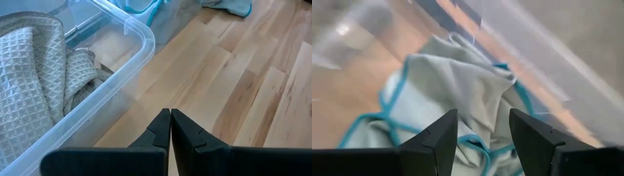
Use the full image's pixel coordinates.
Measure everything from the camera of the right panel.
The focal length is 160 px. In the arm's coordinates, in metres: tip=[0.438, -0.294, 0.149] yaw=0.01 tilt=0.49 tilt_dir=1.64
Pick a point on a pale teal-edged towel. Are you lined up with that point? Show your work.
Pale teal-edged towel: at (458, 98)
Going straight down, the gripper lands at: (482, 113)
Gap right in the picture ~ -0.024 m
Gap up in the picture ~ 0.015 m
Picture right, in the arm's axes = (cos(yaw), sin(yaw)) = (cos(0.01), sin(0.01)) = (1.000, 0.010)
Picture up, in the arm's axes = (-sin(yaw), cos(yaw)) = (-0.010, 1.000)
Move = gap right * picture right + gap up * picture up = -0.024 * (1.000, 0.010) + 0.015 * (-0.010, 1.000) = (-0.024, 0.015) m
Target = tip + move = (0.438, -0.294) + (-0.024, 0.015) = (0.414, -0.279) m
Length of the move = sqrt((-0.024)**2 + 0.015**2) = 0.028 m
Lined up (within 0.02 m)? 0.028 >= 0.02, so no
